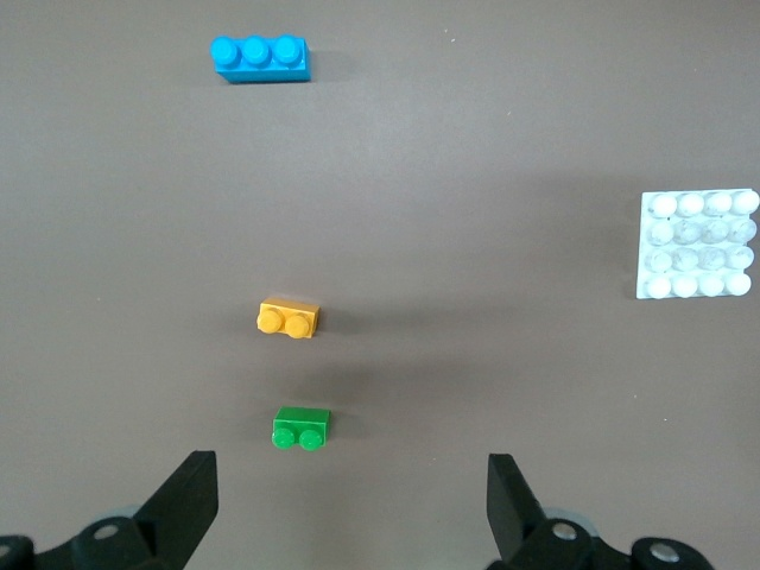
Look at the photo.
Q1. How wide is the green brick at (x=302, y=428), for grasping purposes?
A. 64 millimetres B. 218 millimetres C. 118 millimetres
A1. A. 64 millimetres

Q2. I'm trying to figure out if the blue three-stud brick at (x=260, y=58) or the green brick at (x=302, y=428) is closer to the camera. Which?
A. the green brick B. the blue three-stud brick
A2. B. the blue three-stud brick

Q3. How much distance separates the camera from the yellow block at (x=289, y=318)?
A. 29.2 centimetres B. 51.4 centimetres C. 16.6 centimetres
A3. B. 51.4 centimetres

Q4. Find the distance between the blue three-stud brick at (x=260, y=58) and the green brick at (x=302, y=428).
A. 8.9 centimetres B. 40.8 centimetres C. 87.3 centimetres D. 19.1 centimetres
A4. B. 40.8 centimetres

